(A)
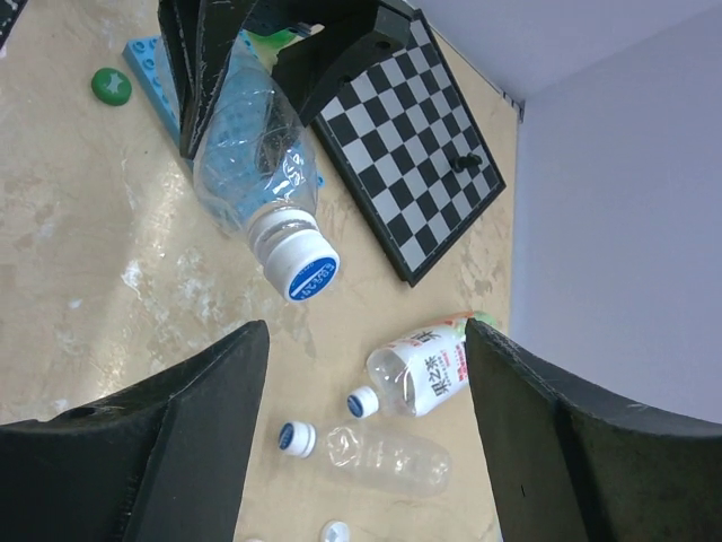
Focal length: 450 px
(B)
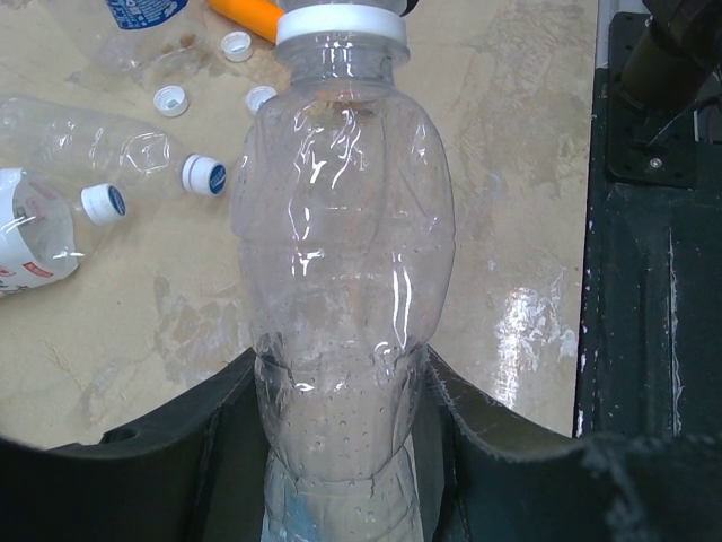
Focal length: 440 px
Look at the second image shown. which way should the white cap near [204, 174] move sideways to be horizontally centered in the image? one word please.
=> right
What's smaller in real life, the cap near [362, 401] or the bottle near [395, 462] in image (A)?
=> the cap
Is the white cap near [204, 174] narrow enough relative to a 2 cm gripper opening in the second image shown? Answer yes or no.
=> no
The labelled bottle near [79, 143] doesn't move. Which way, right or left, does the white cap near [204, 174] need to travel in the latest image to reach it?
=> left
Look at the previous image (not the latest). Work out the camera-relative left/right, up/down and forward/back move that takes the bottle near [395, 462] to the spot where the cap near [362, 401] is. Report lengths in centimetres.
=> 3.4 cm left, then 6.4 cm up, then 0.5 cm back
